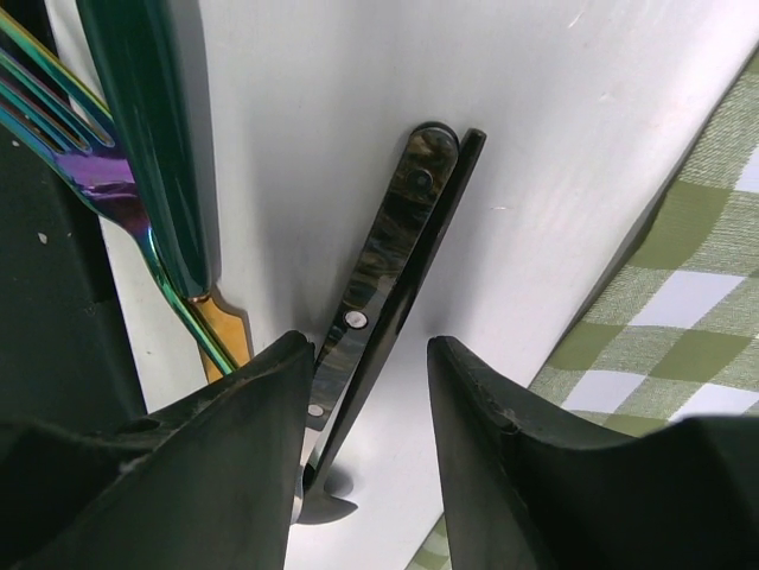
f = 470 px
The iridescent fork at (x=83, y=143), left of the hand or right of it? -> left
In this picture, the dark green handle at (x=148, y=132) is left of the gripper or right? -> left
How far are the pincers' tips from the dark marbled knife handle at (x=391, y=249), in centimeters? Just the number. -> 3.8
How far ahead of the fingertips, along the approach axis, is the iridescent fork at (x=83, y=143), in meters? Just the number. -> 0.009
